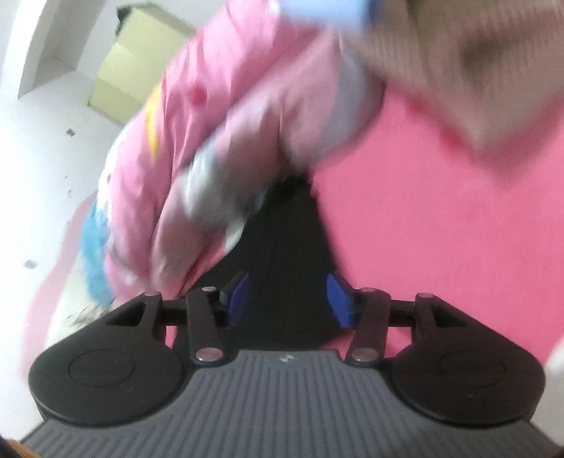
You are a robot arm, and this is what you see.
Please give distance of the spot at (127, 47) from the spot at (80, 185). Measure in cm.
119.7 cm
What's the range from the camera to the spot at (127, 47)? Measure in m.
1.544 m
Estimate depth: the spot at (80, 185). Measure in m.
1.468 m
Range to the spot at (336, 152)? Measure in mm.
377 mm
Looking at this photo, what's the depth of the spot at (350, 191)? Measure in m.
0.327 m
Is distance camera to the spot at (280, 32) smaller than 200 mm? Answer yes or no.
no
